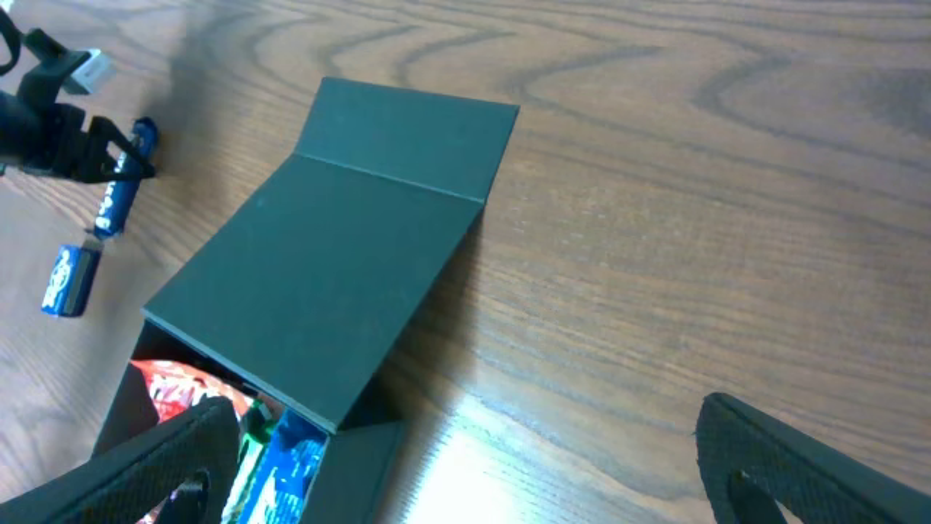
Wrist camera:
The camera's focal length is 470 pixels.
What distance separates the lid from the camera (inches)? -> roughly 13.0 inches
how wide would u say the lid is
[inches] -> roughly 10.0 inches
